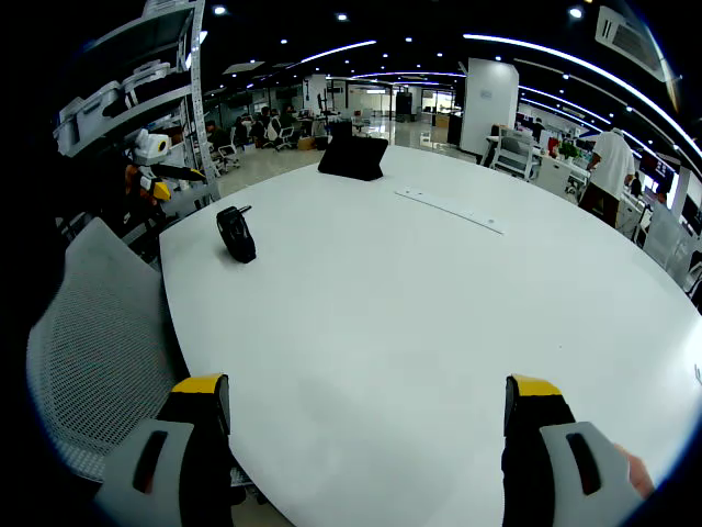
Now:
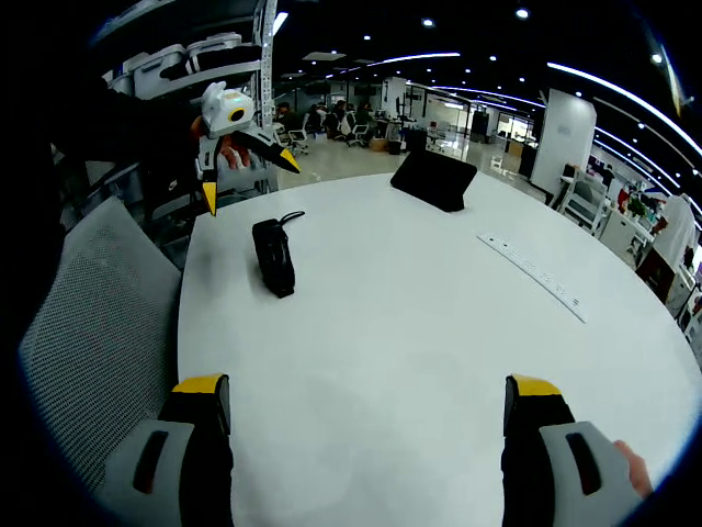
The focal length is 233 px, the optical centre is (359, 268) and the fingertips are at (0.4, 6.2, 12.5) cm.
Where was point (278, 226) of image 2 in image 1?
[236, 210]
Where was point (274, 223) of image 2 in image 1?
[233, 208]
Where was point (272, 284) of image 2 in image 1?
[238, 253]
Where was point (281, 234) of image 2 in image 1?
[239, 215]
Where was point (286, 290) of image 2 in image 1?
[250, 255]
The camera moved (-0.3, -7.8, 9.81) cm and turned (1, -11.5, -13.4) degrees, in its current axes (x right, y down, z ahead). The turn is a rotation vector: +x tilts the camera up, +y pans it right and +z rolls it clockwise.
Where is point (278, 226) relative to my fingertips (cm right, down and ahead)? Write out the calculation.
Same point in image 1: (236, 210)
Lens distortion: too large to triangulate
Depth by eye: about 29.6 cm
Right of the camera: about -11.0 cm
Down from the camera: about -5.6 cm
From the fingertips = (right, down, depth) - fingertips = (-11.0, -5.6, 29.6) - (0.4, 6.2, 12.5) = (-11.4, -11.8, 17.1) cm
Is that point where the fingertips would close? no
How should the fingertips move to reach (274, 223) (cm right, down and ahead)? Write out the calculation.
Same point in image 1: (233, 208)
Lens distortion: too large to triangulate
Depth by eye: about 30.3 cm
Right of the camera: about -11.8 cm
Down from the camera: about -6.2 cm
From the fingertips = (right, down, depth) - fingertips = (-11.8, -6.2, 30.3) - (0.4, 6.2, 12.5) = (-12.2, -12.4, 17.8) cm
Is that point where the fingertips would close? no
